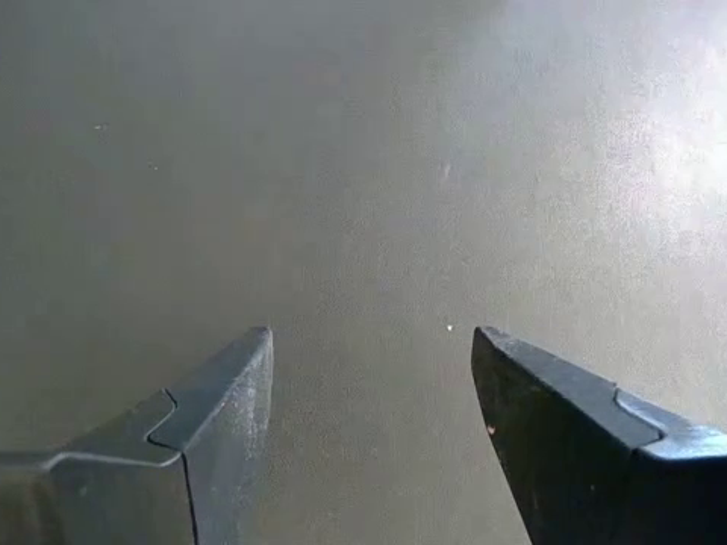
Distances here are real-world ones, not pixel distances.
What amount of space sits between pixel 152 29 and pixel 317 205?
0.081 m

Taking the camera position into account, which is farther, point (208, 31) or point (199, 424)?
point (208, 31)

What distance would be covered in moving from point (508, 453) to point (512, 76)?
172 millimetres

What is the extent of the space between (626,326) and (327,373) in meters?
0.127

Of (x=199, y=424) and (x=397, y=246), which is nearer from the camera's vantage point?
(x=199, y=424)

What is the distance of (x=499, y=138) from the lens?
0.664 ft

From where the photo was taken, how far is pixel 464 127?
0.648 ft

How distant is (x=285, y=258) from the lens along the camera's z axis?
0.160 meters

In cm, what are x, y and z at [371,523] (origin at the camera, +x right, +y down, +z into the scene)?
(0.2, 7.7, 15.2)

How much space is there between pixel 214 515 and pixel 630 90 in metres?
0.253

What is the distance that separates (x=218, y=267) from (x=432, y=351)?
7.7 cm

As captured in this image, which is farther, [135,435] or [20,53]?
[20,53]

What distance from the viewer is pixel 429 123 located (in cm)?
19.2

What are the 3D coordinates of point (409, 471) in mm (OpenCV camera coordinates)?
(15, 64, 159)

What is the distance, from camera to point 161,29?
162 millimetres

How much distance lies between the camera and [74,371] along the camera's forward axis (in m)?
0.132

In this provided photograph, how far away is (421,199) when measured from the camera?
0.183m

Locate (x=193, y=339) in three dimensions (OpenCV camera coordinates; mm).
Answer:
(-51, 20, 145)

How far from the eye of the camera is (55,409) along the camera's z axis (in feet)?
0.422

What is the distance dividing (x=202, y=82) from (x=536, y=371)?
0.141 meters

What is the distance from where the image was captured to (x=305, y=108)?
175mm

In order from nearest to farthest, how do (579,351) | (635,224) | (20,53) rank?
(20,53) < (579,351) < (635,224)

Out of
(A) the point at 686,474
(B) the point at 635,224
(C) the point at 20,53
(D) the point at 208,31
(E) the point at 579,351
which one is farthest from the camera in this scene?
(B) the point at 635,224
